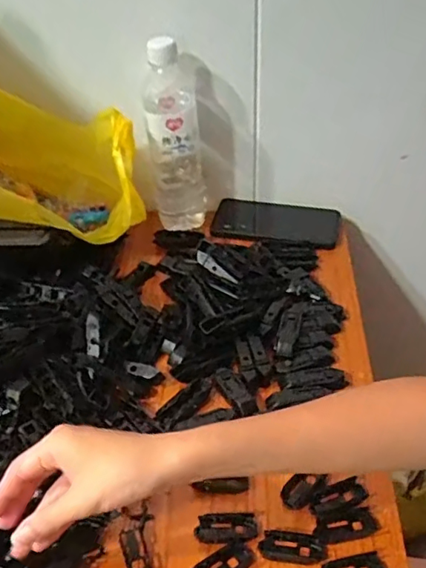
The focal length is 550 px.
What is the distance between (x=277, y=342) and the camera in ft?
1.838

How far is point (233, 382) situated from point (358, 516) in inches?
6.98

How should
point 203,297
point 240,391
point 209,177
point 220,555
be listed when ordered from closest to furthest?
point 220,555
point 240,391
point 203,297
point 209,177

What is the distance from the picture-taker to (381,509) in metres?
0.418

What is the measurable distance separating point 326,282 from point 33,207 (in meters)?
0.341

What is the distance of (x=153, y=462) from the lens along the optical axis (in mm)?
327

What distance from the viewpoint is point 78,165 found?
0.714 m

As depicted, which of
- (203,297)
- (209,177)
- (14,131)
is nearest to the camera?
(203,297)

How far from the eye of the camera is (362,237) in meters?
0.824

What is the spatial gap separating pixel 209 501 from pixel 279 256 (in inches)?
13.09

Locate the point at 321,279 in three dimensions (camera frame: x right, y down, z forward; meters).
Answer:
(0.130, -0.002, 0.657)

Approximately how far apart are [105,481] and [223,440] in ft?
0.259

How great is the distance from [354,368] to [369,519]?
0.175 m

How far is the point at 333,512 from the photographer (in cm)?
41.6

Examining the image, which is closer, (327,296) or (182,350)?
(182,350)

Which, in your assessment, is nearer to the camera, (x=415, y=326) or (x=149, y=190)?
(x=149, y=190)

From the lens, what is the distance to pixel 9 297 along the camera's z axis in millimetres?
603

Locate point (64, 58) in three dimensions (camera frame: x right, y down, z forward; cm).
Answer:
(-17.1, -25.2, 71.8)

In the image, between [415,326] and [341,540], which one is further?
[415,326]

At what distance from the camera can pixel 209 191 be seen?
0.834m

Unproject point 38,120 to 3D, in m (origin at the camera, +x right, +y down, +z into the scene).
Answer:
(-0.197, -0.177, 0.685)

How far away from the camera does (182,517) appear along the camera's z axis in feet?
1.382

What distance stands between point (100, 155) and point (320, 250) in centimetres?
28.4
